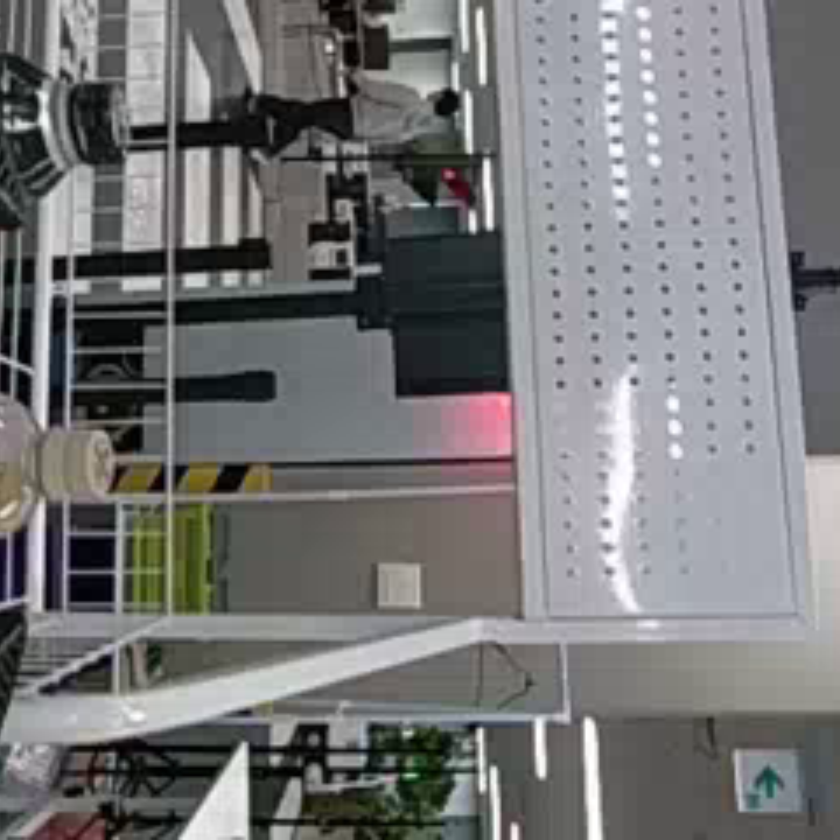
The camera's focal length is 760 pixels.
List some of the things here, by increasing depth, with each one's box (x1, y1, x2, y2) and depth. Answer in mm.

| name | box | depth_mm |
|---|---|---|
| white perforated metal panel | [504, 0, 808, 637] | 512 |
| green exit sign | [735, 749, 805, 816] | 2794 |

